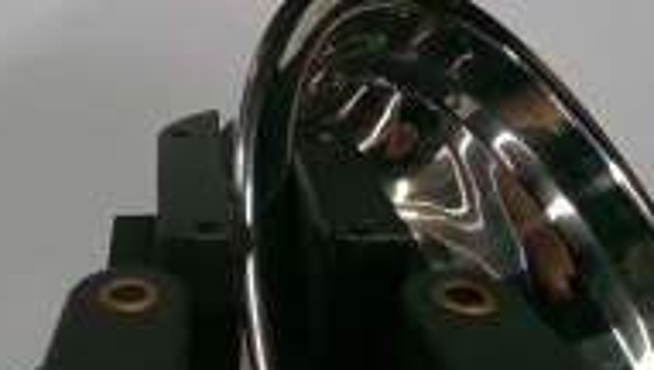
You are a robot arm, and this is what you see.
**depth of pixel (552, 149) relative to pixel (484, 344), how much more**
~4.4 inches

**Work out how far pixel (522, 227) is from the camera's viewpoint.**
~7.1 inches

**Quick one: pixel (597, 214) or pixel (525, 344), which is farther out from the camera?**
pixel (597, 214)

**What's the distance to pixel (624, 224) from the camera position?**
~7.1 inches

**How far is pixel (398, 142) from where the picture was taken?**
~6.9 inches

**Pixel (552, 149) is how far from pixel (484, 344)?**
~4.7 inches

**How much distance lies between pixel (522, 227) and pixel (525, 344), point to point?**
~4.5 inches

